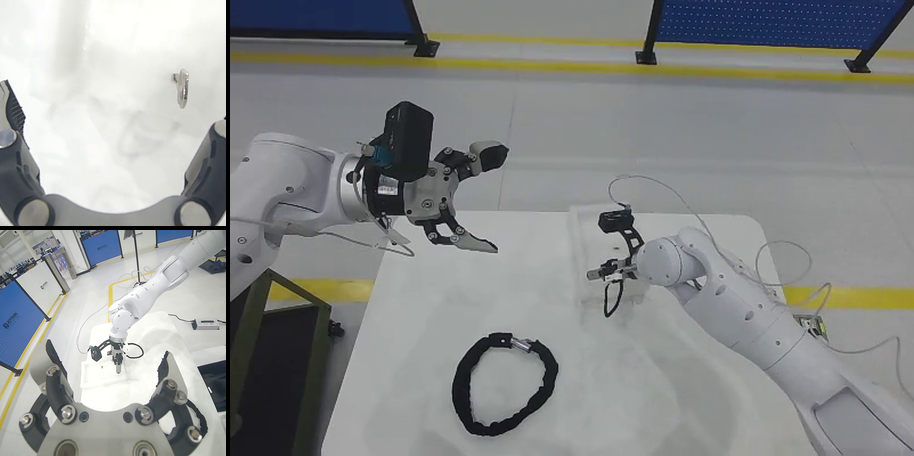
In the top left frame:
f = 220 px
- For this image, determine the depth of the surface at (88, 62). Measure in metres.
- 0.184 m.
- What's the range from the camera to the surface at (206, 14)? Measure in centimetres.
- 13.8 cm.
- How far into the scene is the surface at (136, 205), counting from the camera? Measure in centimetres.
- 26.8 cm.
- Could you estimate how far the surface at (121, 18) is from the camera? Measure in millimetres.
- 158 mm.
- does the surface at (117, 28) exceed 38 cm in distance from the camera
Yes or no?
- No.
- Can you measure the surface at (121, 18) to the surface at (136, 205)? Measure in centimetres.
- 21.1 cm.
